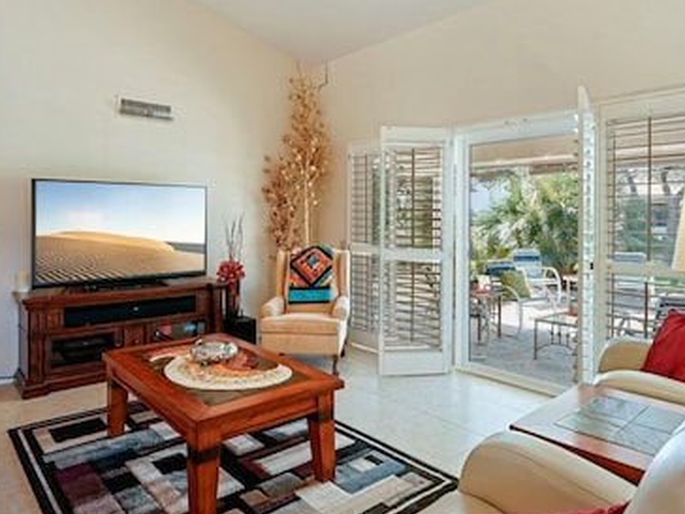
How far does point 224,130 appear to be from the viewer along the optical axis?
4.79 meters

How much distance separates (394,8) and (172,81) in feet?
6.81

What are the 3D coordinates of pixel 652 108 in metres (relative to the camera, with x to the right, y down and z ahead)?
(1.87, -0.90, 2.82)

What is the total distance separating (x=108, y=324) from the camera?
3783mm

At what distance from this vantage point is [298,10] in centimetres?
421

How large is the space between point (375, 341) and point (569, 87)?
2772 millimetres

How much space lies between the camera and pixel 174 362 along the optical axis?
2613mm

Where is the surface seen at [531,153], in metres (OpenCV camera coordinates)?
(1.86, -1.02, 4.68)

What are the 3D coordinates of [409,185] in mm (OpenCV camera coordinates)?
(578, -619, 4139)

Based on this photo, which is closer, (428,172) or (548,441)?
(548,441)

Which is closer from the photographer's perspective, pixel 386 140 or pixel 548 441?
pixel 548 441

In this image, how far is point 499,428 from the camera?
2993 mm

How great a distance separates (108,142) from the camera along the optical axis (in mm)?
4140

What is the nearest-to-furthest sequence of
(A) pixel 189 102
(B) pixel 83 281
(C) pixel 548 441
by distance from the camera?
(C) pixel 548 441, (B) pixel 83 281, (A) pixel 189 102

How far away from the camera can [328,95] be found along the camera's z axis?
5.12m

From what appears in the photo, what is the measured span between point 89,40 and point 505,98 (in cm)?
333

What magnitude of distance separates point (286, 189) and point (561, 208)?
2.85m

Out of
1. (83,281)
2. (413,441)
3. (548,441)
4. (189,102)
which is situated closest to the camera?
(548,441)

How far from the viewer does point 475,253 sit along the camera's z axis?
4.78 metres

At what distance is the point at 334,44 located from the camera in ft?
15.3

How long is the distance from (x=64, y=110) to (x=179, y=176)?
1024 millimetres

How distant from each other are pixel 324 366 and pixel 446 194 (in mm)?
1784
